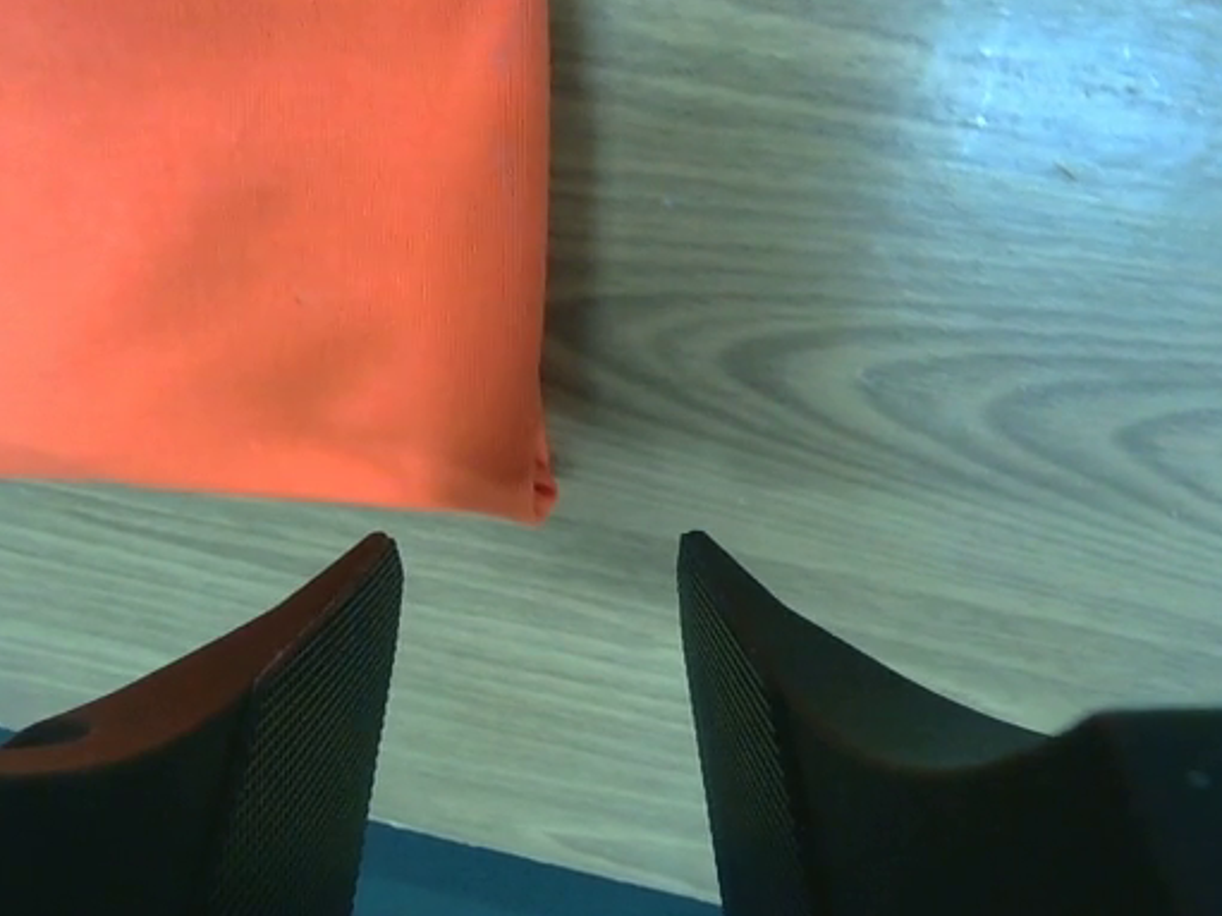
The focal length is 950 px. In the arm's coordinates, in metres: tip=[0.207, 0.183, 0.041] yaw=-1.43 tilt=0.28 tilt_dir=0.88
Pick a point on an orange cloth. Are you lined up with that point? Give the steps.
Orange cloth: pixel (173, 132)
Going straight down, the gripper lands at: (557, 482)
Gap right in the picture: about -0.053 m
Gap up in the picture: about 0.060 m
Picture right, in the arm's axes = (cos(yaw), sin(yaw)) = (cos(-1.43), sin(-1.43)) = (0.140, -0.990)
Picture up, in the arm's axes = (-sin(yaw), cos(yaw)) = (0.990, 0.140)
Move = gap right * picture right + gap up * picture up = -0.053 * (0.140, -0.990) + 0.060 * (0.990, 0.140) = (0.052, 0.061) m
Target = tip + move = (0.207, 0.183) + (0.052, 0.061) = (0.259, 0.244) m
Distance to move = sqrt(0.052^2 + 0.061^2) = 0.080 m
Lined up (within 0.02 m)? 0.080 >= 0.02, so no
